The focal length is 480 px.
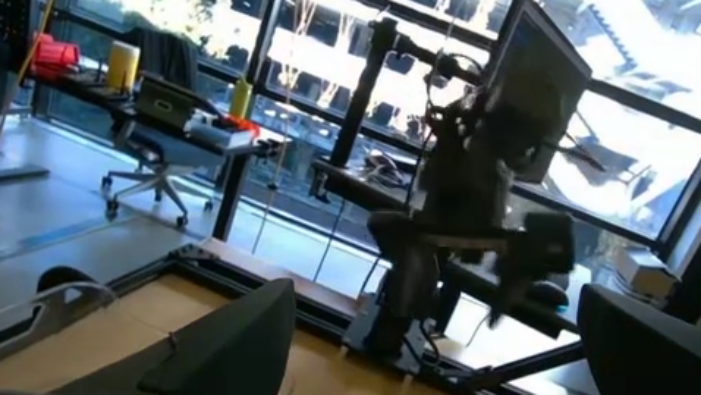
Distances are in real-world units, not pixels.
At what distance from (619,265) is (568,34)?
1.620m

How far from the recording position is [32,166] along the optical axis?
10.523ft

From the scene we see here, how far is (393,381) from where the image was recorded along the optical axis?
2.269ft

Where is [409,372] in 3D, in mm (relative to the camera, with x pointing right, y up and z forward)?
(91, -264, 698)

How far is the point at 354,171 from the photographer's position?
1.277 metres

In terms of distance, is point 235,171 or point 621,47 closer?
point 235,171

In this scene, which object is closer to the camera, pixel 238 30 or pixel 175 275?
pixel 175 275

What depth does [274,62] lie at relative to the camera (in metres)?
3.590

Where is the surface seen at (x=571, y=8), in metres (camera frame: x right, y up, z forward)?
(1.463, 1.252, 3.059)

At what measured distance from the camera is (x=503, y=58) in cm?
90.6

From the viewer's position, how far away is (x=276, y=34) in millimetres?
3558

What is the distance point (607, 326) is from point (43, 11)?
2.600 metres

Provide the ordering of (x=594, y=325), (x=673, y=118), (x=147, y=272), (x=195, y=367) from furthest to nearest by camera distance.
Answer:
(x=673, y=118), (x=147, y=272), (x=594, y=325), (x=195, y=367)

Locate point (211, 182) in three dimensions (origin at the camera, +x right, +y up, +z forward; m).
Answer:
(-1.005, 0.103, 3.603)

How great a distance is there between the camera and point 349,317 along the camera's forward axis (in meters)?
0.789

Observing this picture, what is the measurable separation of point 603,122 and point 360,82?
8.494ft

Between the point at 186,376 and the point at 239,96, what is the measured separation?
2.570 metres

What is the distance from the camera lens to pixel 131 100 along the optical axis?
7.172 feet

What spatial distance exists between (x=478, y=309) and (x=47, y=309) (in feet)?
2.808

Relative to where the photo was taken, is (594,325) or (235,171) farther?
(235,171)

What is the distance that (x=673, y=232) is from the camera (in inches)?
121.61

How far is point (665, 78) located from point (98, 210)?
368.8 centimetres

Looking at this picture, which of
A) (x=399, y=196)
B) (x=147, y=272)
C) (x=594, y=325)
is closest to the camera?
(x=594, y=325)
